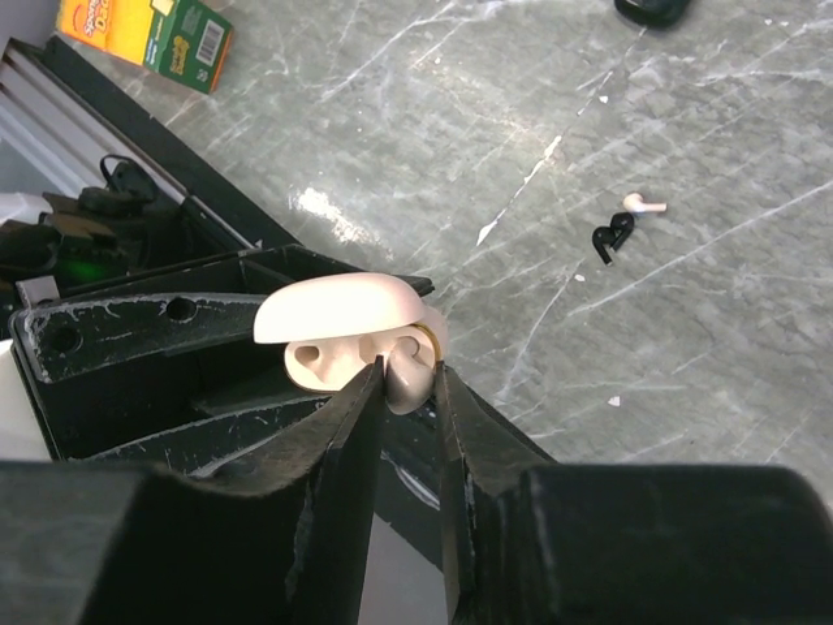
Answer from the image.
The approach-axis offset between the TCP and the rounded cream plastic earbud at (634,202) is 0.235 m.
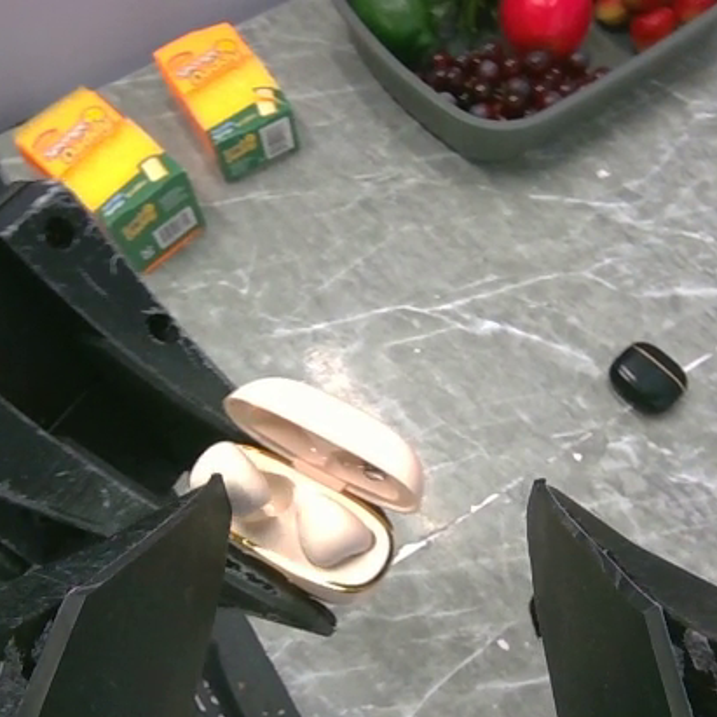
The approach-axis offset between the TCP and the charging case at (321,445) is 0.019 m.
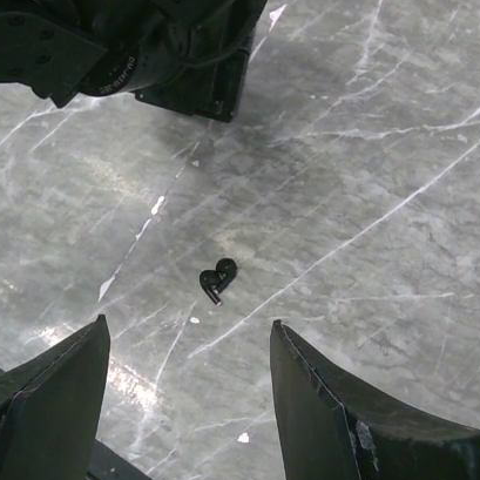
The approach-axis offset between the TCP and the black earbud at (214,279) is 0.172 m.
